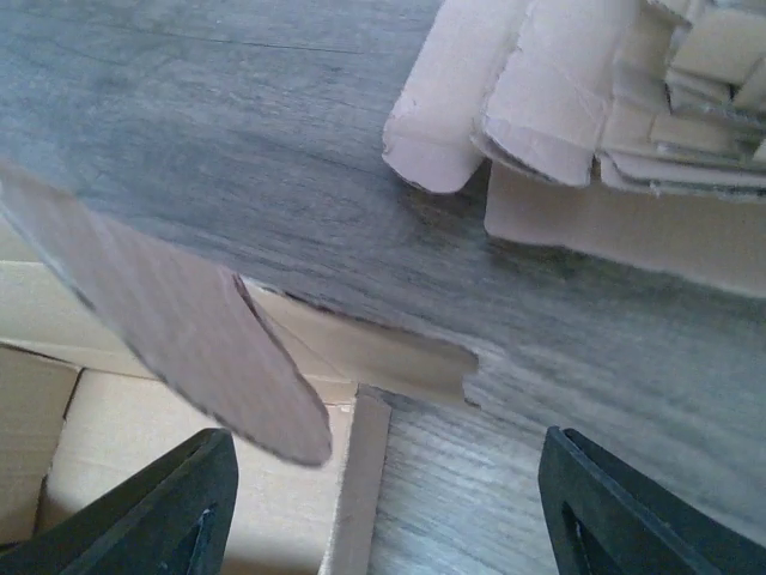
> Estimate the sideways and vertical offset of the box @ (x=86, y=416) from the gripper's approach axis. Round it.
Left 6 inches; down 4 inches
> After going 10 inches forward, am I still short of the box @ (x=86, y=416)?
No
